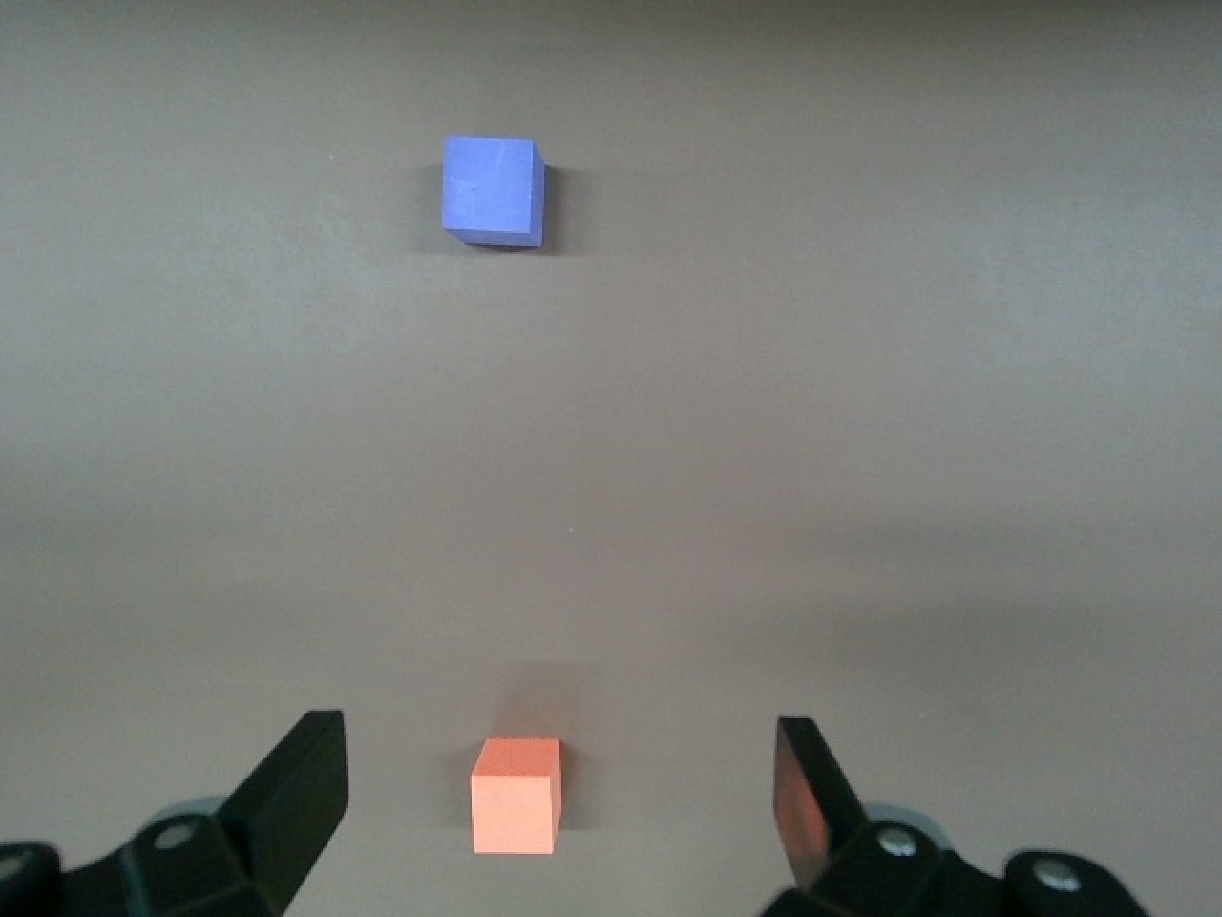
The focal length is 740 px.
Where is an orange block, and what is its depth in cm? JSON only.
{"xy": [516, 793], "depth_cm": 54.5}
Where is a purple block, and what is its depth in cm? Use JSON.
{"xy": [495, 190], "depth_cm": 48.7}
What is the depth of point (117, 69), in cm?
53.8
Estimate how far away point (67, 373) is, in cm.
57.0
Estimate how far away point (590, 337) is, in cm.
55.5
